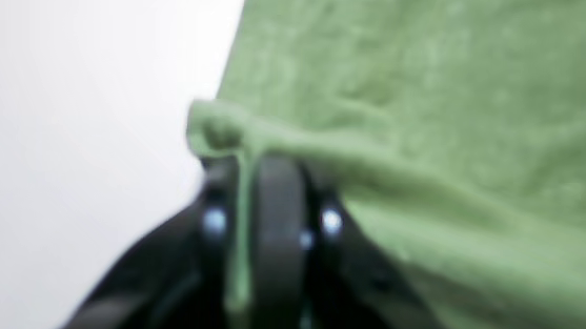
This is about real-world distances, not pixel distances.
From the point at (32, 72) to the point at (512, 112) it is 0.162 meters.
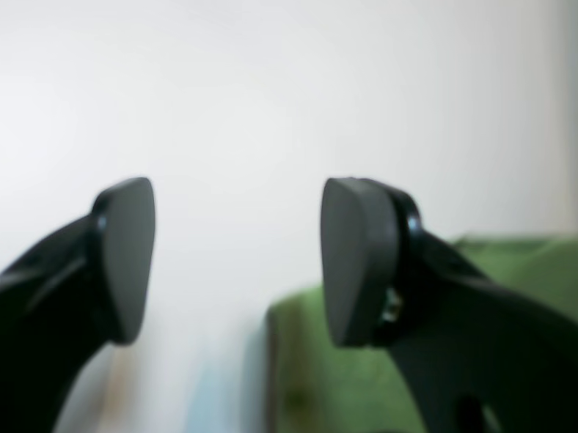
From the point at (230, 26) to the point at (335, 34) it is 0.072 meters.
